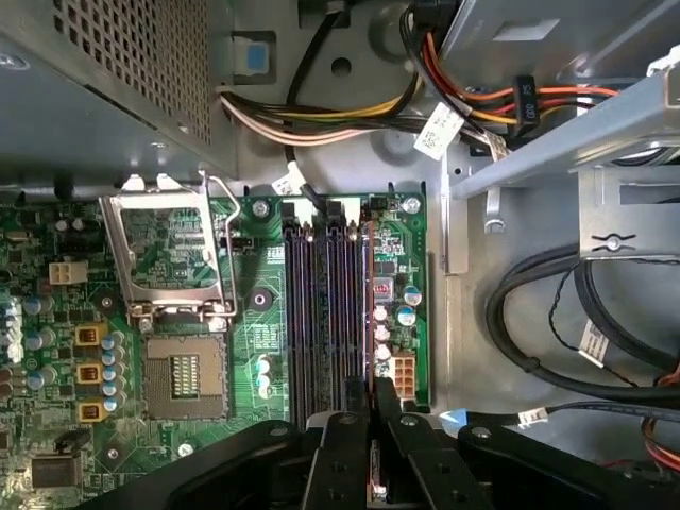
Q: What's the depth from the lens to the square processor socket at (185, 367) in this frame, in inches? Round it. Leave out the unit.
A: 8
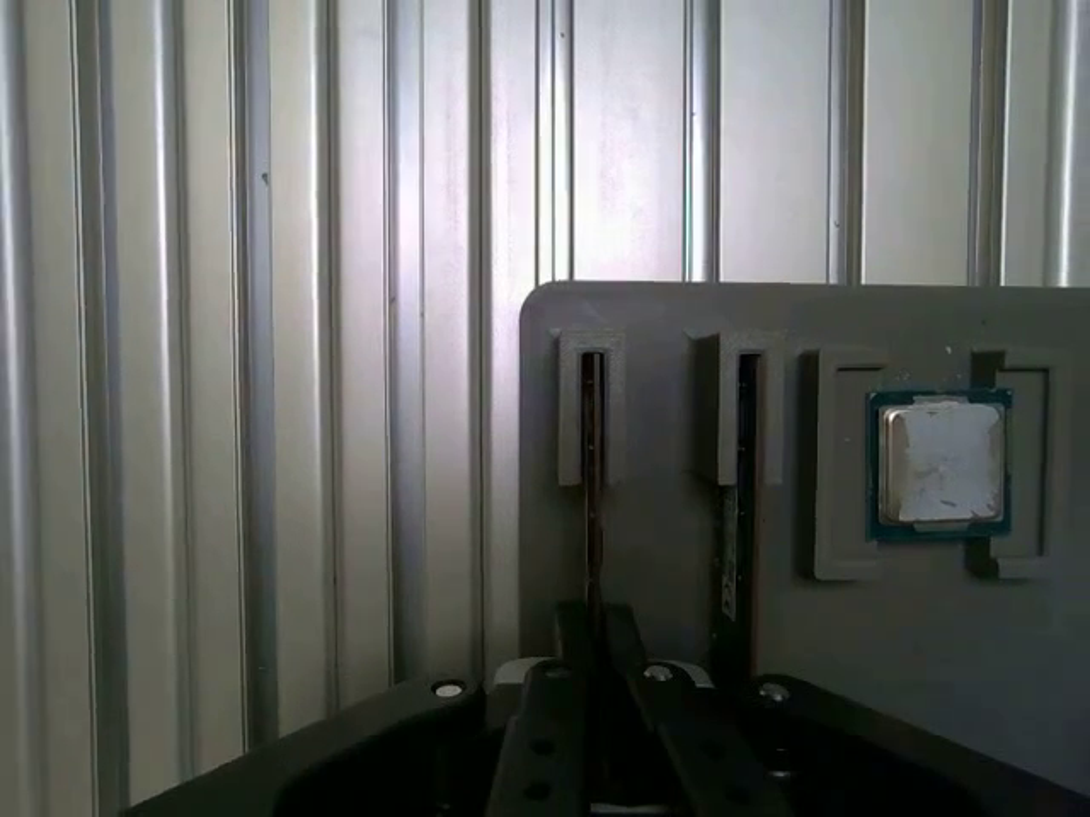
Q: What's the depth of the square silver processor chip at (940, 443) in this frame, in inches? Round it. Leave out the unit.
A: 6
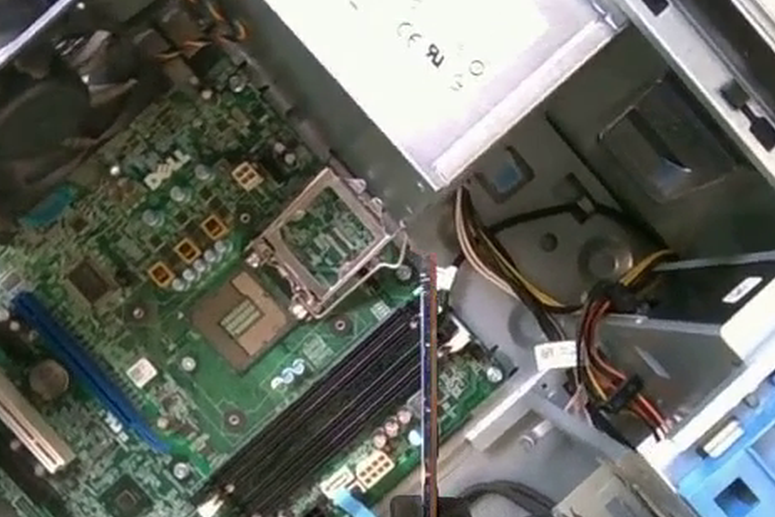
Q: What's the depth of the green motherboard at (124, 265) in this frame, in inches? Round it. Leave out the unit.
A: 14
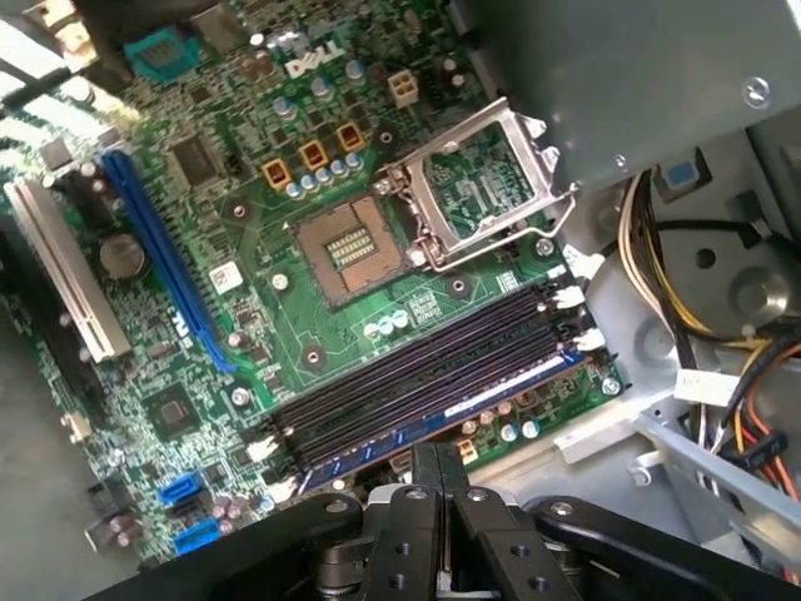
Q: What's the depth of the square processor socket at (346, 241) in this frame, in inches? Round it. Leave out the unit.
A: 9
